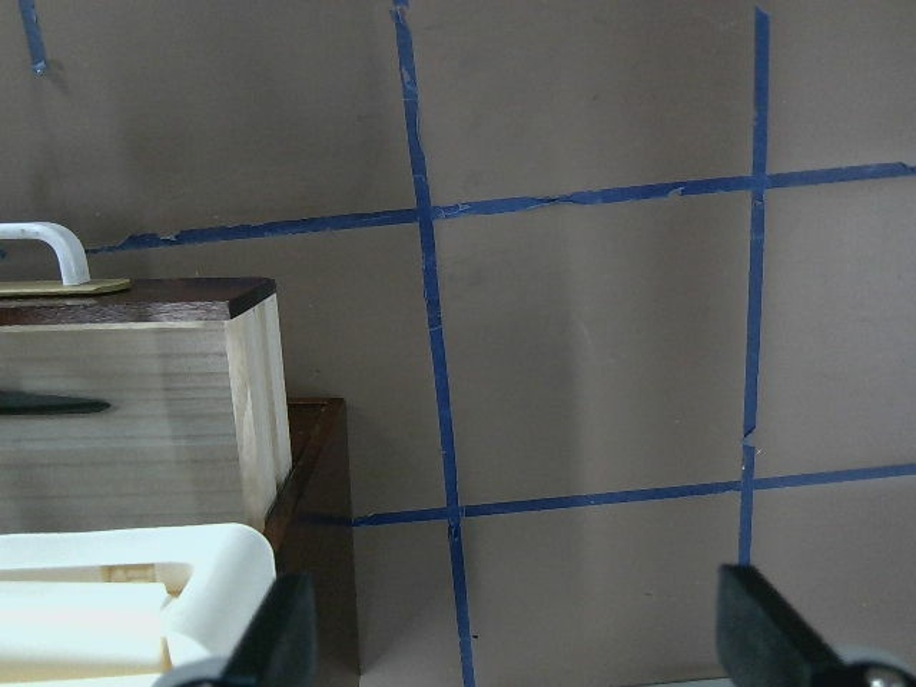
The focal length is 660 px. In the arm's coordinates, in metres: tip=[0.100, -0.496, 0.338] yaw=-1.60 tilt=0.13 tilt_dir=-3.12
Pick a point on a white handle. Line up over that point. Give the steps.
White handle: at (59, 236)
Spot straight below the gripper: (474, 321)
Error right in the picture ≈ -0.202 m
Error up in the picture ≈ 0.075 m
Picture right, in the arm's axes = (cos(yaw), sin(yaw)) = (cos(-1.60), sin(-1.60)) = (-0.029, -1.000)
Picture up, in the arm's axes = (-sin(yaw), cos(yaw)) = (1.000, -0.029)
Move = error right × picture right + error up × picture up = -0.202 × (-0.029, -1.000) + 0.075 × (1.000, -0.029) = (0.081, 0.200) m
Goal = tip + move = (0.100, -0.496) + (0.081, 0.200) = (0.181, -0.296) m
Distance to move = √(0.081² + 0.200²) = 0.216 m
Lined up to begin with (within 0.02 m)? 0.216 ≥ 0.02, so no
